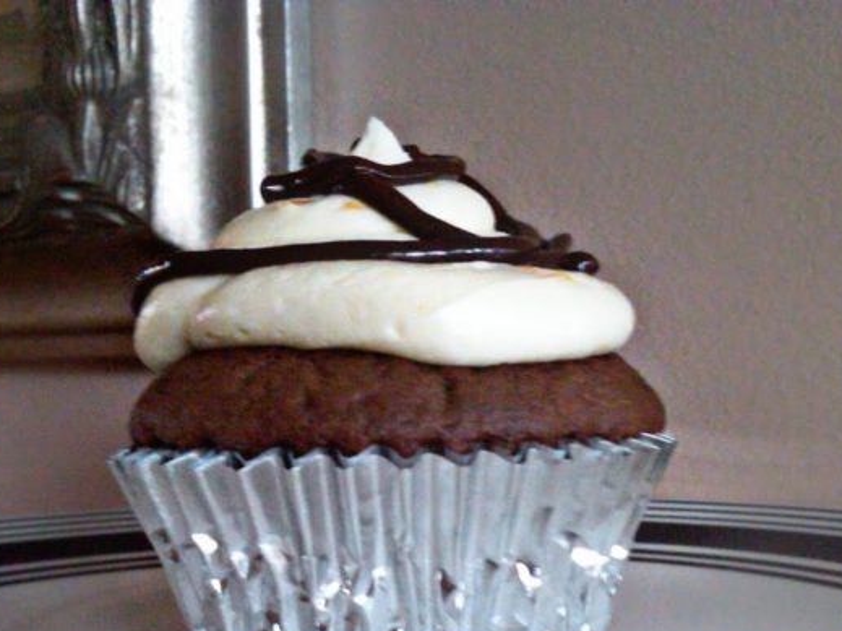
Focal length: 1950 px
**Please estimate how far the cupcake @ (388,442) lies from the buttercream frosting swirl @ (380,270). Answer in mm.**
From the cupcake @ (388,442) to the buttercream frosting swirl @ (380,270) it is 21mm.

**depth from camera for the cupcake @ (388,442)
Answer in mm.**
The z-distance from the camera to the cupcake @ (388,442) is 236mm.

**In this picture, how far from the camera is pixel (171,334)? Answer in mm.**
From the viewpoint of this photo, pixel (171,334) is 259mm away.

